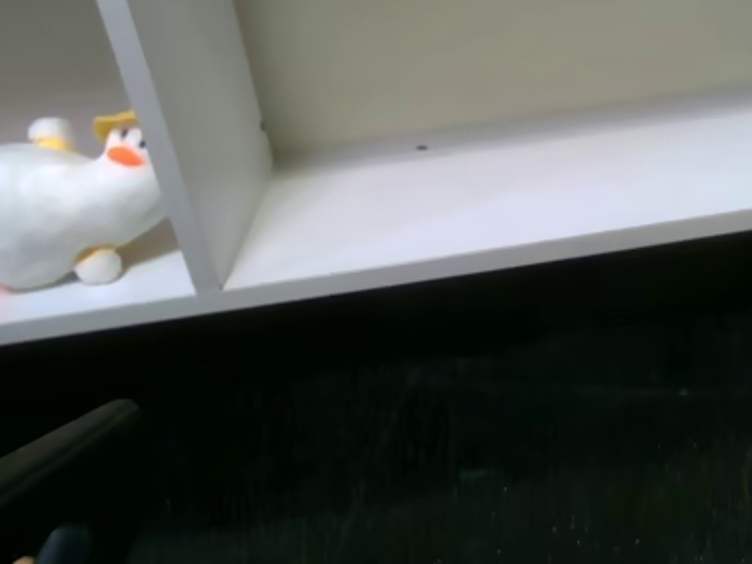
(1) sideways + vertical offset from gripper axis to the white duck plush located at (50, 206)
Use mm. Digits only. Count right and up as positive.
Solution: [-194, -60]
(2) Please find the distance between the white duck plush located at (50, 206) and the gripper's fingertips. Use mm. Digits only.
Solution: 278
